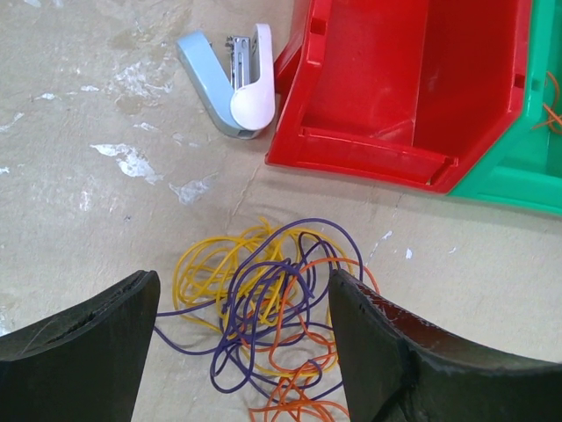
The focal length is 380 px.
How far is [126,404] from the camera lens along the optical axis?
0.359 feet

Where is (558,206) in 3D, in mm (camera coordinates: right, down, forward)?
(190, -3, 265)

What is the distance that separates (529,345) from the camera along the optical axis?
0.995 ft

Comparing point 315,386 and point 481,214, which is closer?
point 315,386

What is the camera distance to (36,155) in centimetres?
20.4

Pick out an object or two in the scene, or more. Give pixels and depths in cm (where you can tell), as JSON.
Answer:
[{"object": "cables", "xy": [271, 316]}, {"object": "red bin", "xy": [376, 98], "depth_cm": 26.4}]

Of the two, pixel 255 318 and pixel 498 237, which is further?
pixel 498 237

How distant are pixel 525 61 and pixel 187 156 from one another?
191 mm

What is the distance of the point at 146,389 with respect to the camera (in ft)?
0.721

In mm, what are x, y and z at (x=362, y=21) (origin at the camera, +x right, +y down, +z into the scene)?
(56, -130, 262)

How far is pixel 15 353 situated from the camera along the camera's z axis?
0.064 m

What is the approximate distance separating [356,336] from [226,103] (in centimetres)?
15.0

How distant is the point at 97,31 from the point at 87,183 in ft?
0.292

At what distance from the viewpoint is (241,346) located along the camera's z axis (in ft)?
0.763

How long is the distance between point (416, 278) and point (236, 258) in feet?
0.433

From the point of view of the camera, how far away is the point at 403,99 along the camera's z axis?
0.270 metres

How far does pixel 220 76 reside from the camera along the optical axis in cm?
21.2

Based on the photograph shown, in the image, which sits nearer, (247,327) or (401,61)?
(247,327)
